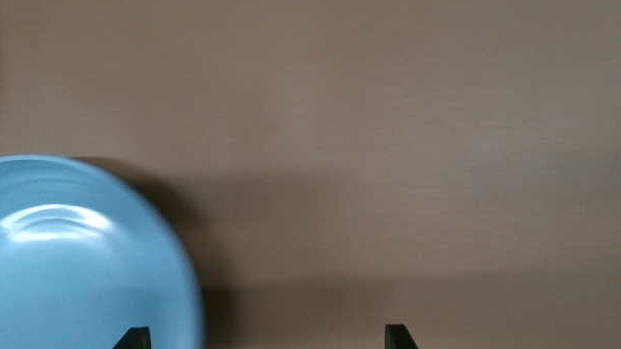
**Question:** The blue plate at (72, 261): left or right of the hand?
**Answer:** left

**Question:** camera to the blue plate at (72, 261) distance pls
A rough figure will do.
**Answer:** ~25 cm

